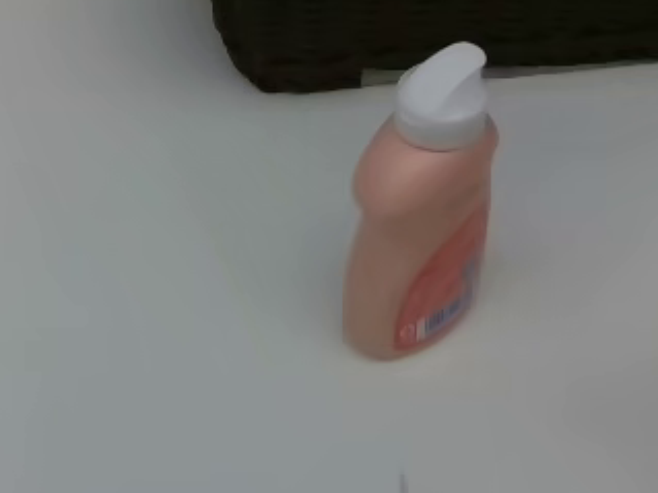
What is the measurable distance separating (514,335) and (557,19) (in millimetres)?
146

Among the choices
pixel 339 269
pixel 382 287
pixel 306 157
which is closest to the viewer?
pixel 382 287

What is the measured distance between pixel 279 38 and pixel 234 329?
0.13 m

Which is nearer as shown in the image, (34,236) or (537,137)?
(34,236)

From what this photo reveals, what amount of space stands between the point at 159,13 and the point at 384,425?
25.6 cm

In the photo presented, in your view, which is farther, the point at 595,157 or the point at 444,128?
the point at 595,157

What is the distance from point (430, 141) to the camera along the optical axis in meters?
0.39

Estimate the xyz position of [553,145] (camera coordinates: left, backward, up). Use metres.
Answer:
(-0.093, -0.543, 0.042)

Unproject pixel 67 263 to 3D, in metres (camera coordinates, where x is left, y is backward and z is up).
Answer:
(0.103, -0.488, -0.006)

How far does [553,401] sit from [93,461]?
163mm

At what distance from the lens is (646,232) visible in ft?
1.68

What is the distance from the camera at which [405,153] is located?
39.6cm

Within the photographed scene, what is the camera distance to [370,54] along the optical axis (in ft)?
1.79

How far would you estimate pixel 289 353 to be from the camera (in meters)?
0.46

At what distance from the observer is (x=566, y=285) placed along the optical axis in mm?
489

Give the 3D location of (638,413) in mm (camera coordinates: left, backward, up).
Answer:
(-107, -450, -59)

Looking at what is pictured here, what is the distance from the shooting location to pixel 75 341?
1.511 ft

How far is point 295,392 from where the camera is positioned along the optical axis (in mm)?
449

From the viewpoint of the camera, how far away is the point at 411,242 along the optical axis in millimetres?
411

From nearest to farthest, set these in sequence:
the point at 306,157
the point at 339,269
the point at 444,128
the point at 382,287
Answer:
the point at 444,128
the point at 382,287
the point at 339,269
the point at 306,157

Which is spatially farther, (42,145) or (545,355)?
(42,145)

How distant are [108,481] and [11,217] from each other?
0.14m
